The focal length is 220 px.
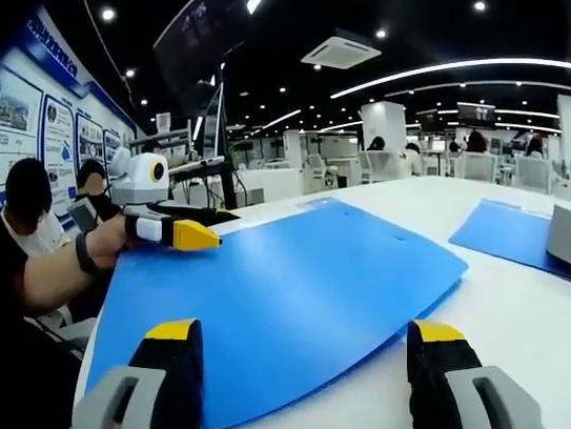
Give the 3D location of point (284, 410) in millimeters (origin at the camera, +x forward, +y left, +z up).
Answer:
(82, 3, -101)

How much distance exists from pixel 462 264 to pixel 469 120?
3.253 m

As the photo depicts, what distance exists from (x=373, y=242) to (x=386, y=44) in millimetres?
3851

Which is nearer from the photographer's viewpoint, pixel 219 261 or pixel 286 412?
pixel 286 412

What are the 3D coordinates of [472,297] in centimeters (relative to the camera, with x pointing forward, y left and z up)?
(13.0, -15.9, -7.0)

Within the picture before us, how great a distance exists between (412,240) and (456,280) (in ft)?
0.227

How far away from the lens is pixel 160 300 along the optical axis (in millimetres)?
157

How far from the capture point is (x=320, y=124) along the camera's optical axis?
5559 mm

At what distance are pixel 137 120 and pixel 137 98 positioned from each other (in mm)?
988

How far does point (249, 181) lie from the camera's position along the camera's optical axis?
2.042 meters

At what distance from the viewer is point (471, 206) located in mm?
365

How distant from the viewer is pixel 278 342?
12.3 centimetres

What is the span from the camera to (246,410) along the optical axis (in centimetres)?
7.9

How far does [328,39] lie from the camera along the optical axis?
7.502 ft

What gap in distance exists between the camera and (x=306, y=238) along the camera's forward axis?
236mm

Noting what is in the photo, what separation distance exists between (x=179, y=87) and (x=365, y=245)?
1005 millimetres

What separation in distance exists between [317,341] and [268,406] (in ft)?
0.173

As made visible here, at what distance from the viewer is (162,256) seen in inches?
8.83

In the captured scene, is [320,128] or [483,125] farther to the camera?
[320,128]

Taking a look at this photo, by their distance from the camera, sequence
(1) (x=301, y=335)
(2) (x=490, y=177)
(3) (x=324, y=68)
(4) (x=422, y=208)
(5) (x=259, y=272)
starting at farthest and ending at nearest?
(3) (x=324, y=68), (2) (x=490, y=177), (4) (x=422, y=208), (5) (x=259, y=272), (1) (x=301, y=335)

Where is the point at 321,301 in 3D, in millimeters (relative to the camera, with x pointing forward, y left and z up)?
(153, -26, -64)

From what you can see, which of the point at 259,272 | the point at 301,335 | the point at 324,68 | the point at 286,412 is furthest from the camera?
the point at 324,68

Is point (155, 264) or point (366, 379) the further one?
point (155, 264)
